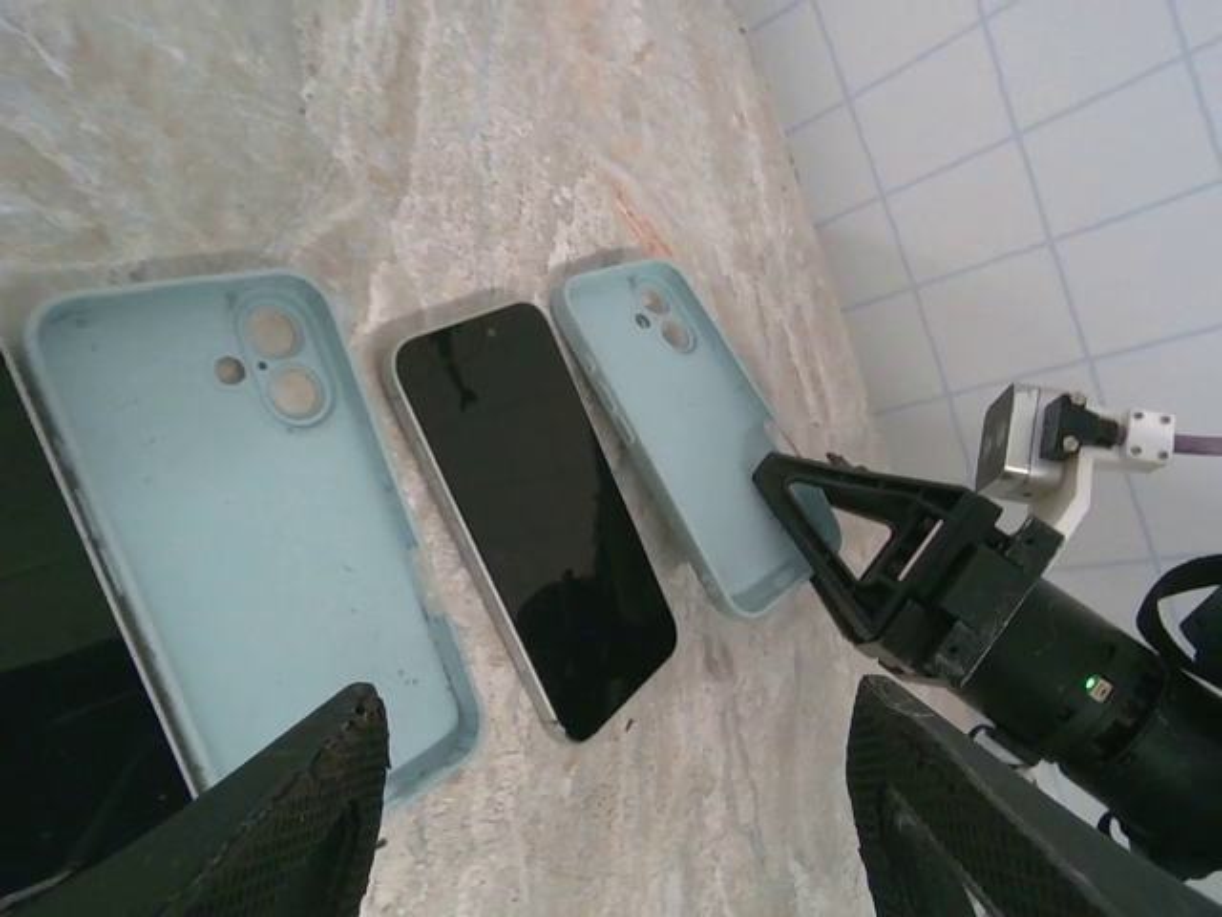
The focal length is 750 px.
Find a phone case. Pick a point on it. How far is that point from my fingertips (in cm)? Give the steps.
Where the fingertips would meet: pixel (619, 719), depth ≈ 9.6 cm
Phone case: pixel (239, 501), depth ≈ 19.3 cm
Forward = object depth - fingertip depth = 19.3 - 9.6 = 9.7 cm
Right of the fingertips ≈ -9.7 cm
Down from the fingertips ≈ -2.3 cm
Distance = √(forward² + right² + down²) = √(9.7² + (-9.7)² + (-2.3)²) = 13.9 cm
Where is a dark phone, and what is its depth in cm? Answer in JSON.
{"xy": [90, 778], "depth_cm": 15.5}
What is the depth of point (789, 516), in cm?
29.8
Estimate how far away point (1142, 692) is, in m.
0.251
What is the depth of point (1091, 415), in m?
0.275
